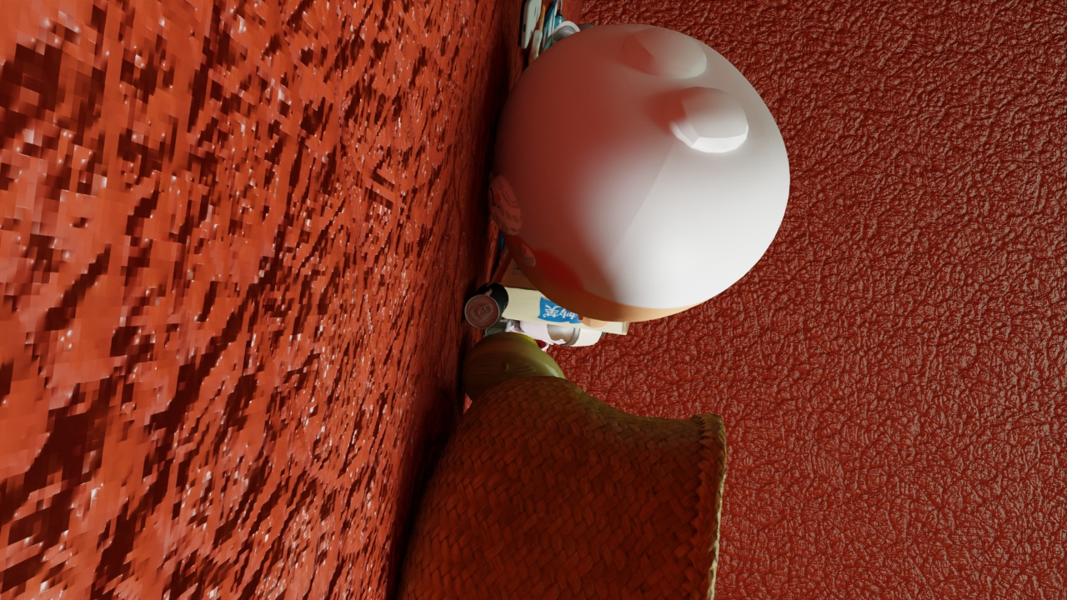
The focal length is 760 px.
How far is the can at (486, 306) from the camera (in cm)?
67.8
